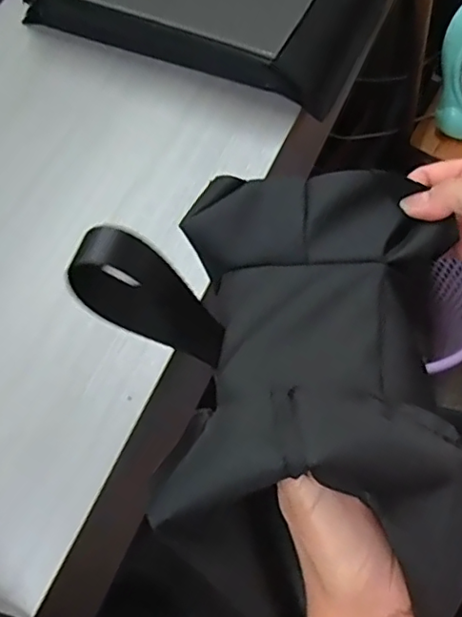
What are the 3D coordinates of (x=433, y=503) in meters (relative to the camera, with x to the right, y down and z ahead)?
(0.086, 0.082, 0.254)

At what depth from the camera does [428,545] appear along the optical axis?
25.8 centimetres

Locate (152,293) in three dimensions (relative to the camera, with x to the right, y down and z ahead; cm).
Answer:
(-3.5, -0.7, 27.2)

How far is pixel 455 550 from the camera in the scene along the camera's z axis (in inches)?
10.27

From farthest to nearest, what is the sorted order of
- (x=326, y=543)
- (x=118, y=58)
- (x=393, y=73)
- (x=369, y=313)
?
(x=393, y=73)
(x=118, y=58)
(x=369, y=313)
(x=326, y=543)

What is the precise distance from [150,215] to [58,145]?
12.2 centimetres

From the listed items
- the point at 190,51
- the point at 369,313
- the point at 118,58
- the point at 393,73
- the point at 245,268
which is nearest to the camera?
the point at 369,313

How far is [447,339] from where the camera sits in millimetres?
1042

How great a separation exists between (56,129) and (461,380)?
88.3 cm

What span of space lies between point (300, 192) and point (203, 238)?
0.064m

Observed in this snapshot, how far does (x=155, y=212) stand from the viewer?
1.543 feet

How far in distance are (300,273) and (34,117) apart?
0.330 meters

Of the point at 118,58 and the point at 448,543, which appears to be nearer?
the point at 448,543

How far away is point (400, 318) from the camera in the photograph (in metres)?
0.322

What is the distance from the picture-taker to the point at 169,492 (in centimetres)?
25.7

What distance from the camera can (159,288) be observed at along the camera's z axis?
0.904 feet

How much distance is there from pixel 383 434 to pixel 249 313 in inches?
4.04

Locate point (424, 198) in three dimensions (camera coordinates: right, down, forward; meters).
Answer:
(0.116, -0.066, 0.344)

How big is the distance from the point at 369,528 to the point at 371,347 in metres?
0.085

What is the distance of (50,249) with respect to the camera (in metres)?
0.479

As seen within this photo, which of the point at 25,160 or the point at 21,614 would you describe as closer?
the point at 21,614

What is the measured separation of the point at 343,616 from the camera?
10.15 inches

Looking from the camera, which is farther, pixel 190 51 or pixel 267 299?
pixel 190 51
